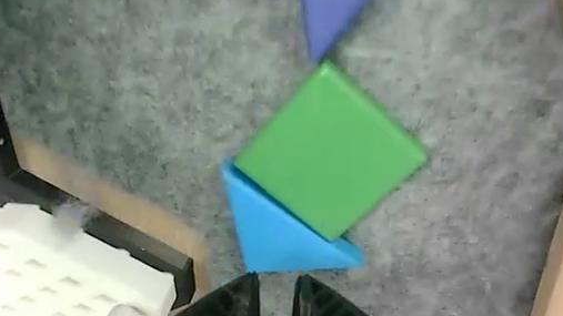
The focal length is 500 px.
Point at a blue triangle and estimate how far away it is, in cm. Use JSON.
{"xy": [278, 243], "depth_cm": 14.2}
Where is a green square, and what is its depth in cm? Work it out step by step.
Pixel: (332, 153)
Edges: (286, 206), (379, 106)
Span in pixels = sqrt((379 - 286)**2 + (206 - 106)**2) = 137 px
Physical span ~ 3.6 cm
Distance from the camera = focal length * physical span / span in pixels = 500 * 3.6 / 137 = 13.1 cm
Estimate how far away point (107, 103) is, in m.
0.13
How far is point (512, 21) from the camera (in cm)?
11.4
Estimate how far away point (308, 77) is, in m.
0.12
